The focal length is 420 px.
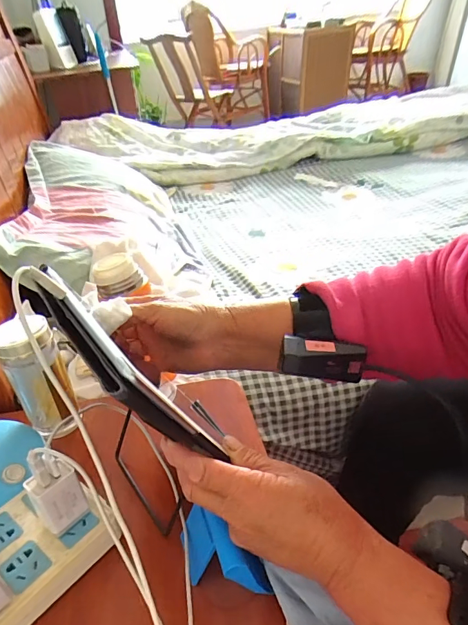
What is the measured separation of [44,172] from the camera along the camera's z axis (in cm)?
102.4

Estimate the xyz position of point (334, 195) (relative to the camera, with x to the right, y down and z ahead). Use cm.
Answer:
(25.8, -29.7, 122.7)

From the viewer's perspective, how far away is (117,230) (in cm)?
86.3

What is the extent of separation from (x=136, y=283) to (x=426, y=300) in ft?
1.06

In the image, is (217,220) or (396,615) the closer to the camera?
(396,615)

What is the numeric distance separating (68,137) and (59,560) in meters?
1.50

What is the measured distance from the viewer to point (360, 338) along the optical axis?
37.0 centimetres

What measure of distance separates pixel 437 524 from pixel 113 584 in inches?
10.38

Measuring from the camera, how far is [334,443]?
25.30 inches

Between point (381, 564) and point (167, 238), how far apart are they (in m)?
0.84

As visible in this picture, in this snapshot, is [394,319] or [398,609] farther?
[394,319]

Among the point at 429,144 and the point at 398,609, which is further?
the point at 429,144

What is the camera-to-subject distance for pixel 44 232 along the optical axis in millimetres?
770

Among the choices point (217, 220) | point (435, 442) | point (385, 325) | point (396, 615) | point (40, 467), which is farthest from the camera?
point (217, 220)

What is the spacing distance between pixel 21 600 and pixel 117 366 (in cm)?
22.4

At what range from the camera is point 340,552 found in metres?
0.26

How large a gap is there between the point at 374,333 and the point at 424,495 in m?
0.35

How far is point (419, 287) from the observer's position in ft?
1.24

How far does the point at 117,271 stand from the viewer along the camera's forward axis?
519mm

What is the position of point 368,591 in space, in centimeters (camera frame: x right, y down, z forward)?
(8.6, 17.8, 25.5)

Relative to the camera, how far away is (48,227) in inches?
31.37

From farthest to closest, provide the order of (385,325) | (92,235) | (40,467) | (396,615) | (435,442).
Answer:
(92,235) > (435,442) > (385,325) > (40,467) > (396,615)

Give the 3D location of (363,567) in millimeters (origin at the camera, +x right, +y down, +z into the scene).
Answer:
(84, 165, 260)
